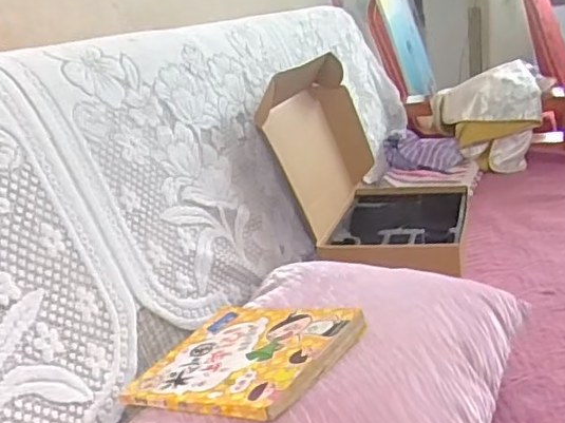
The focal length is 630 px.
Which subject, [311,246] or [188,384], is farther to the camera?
[311,246]

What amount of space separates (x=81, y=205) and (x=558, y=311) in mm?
722

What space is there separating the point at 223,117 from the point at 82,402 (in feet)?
1.789

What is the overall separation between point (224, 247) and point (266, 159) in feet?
0.793

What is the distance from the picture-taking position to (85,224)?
2.342ft

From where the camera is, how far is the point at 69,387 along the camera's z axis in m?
0.636

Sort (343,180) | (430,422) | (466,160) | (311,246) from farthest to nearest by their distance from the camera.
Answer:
1. (466,160)
2. (343,180)
3. (311,246)
4. (430,422)

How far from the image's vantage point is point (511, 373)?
0.831 meters

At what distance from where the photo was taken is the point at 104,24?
3.767 ft

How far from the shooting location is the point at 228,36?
119.7 cm

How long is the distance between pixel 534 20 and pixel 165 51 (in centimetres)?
210.5

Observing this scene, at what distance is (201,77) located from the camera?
1.024 meters

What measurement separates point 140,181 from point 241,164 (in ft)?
0.891

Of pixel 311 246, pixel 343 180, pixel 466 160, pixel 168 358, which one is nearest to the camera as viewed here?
pixel 168 358

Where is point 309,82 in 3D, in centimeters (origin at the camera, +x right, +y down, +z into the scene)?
(6.0, -27.8, 138.3)

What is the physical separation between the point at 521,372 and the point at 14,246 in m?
0.645

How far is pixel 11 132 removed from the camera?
664 mm

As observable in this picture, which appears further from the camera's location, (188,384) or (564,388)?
(564,388)

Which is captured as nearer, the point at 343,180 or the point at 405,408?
the point at 405,408

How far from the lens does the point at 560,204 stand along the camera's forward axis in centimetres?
148.6

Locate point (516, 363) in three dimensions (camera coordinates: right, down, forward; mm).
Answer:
(326, 212, 857)

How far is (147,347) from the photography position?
0.757 metres

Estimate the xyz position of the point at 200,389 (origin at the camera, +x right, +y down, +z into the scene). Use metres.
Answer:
(-0.081, 0.175, 0.618)
